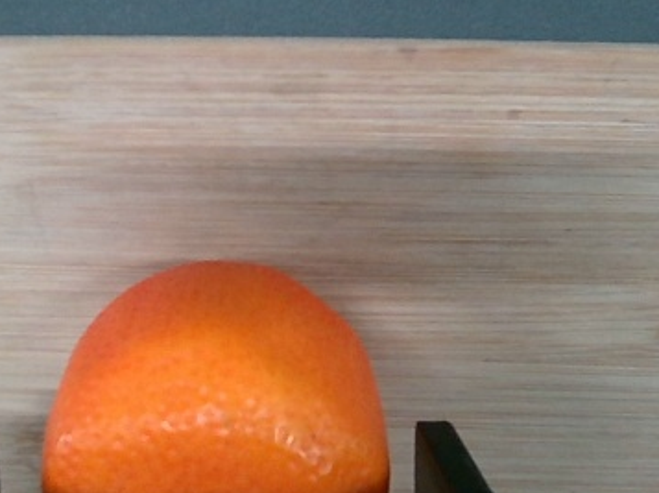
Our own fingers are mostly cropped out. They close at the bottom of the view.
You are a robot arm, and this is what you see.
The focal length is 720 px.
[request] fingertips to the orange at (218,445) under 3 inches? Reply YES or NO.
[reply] YES
